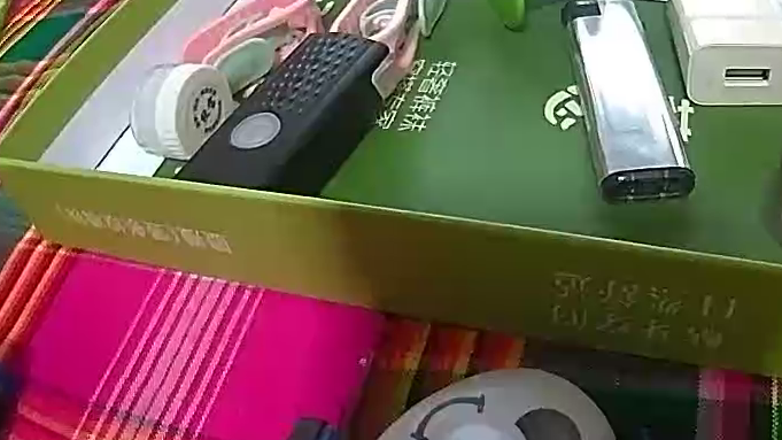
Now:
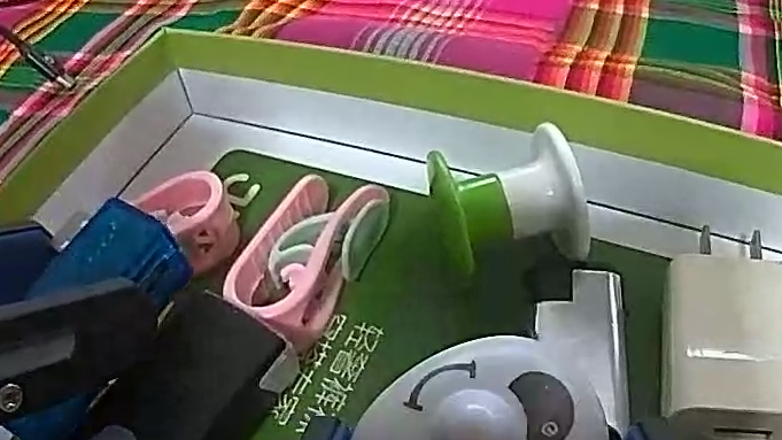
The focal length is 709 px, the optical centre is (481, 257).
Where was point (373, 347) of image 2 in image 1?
[450, 74]
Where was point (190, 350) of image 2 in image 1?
[313, 63]
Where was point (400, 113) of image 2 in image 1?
out of view
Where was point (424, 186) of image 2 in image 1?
out of view
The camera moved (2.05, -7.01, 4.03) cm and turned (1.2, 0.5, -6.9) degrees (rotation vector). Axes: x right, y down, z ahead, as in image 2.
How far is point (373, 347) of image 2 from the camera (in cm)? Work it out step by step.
Same point in image 1: (450, 74)
Lens distortion: small
Corrected for the turn = (450, 74) rotated by (-1.2, -0.5, 6.9) degrees = (465, 87)
Parallax in y = 87 − 347 = -260 px
Pixels from centre = 87 − 257 = -170 px
Depth = (focal length × move down − pixels from centre × move ahead) / parallax = (709 × (-7.01) − (-170) × 4.03) / (-260) = (-4970.09 − (-685.1)) / (-260) = -4284.99 / (-260) = 16.5 cm
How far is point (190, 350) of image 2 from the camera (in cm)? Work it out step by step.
Same point in image 1: (313, 63)
Lens distortion: too large to triangulate
Depth by eye ≈ 13.4 cm
